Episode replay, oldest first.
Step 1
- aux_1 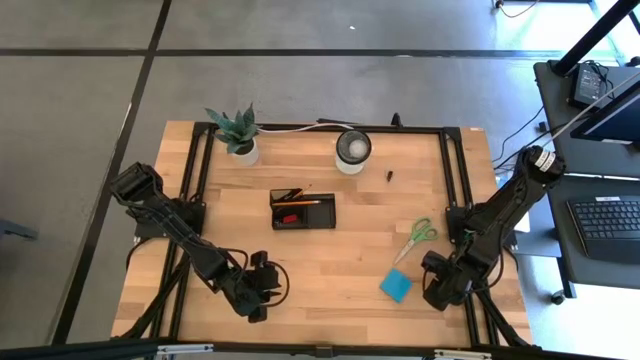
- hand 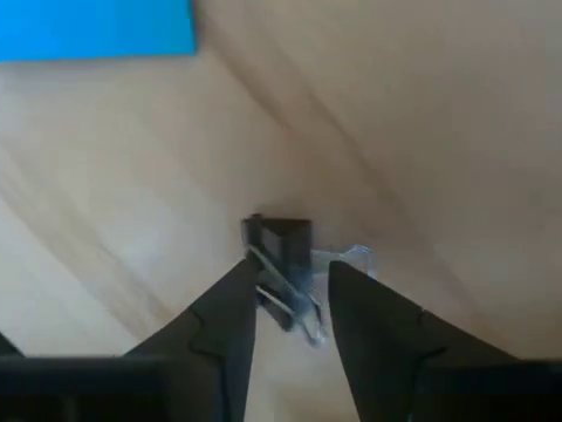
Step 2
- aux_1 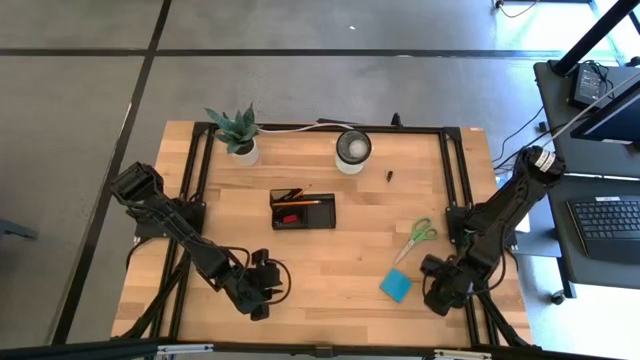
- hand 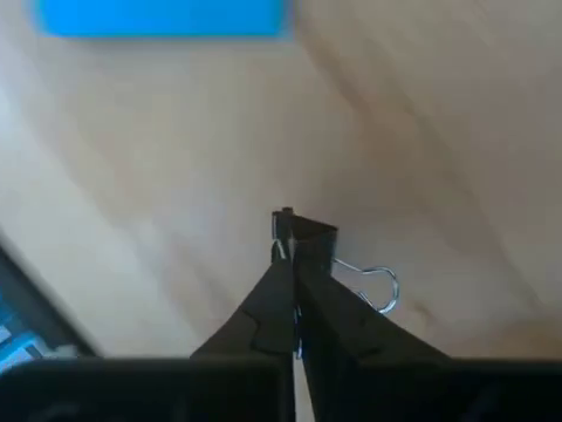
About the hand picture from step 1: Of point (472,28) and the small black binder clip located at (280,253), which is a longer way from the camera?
the small black binder clip located at (280,253)
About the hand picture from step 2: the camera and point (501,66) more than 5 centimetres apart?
yes
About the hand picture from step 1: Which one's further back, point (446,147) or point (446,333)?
point (446,147)
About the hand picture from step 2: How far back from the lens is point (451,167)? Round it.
11 centimetres
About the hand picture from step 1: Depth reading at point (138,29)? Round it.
10 centimetres
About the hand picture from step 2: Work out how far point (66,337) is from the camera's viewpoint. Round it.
19 centimetres
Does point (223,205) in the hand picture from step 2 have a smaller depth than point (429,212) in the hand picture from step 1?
no
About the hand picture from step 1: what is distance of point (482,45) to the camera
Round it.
9 centimetres
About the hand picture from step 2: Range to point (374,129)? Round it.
11 centimetres
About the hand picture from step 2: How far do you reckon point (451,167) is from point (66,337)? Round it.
19 centimetres
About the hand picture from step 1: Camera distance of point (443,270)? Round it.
11 centimetres
